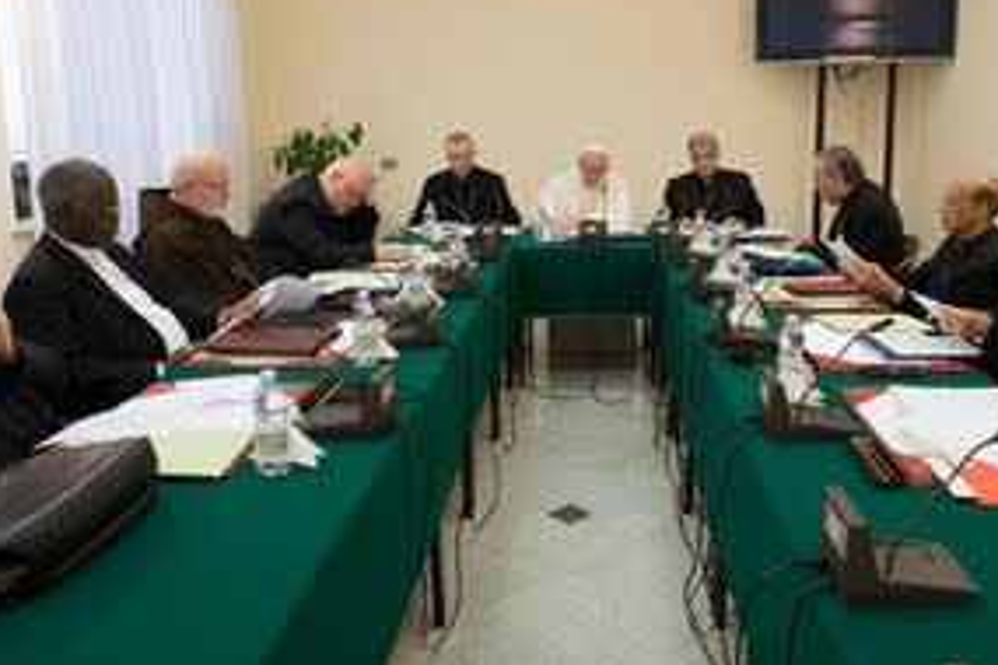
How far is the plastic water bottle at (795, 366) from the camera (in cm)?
189.4
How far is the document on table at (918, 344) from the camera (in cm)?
225.0
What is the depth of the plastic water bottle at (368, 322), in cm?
220.3
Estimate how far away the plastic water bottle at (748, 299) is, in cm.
263.7
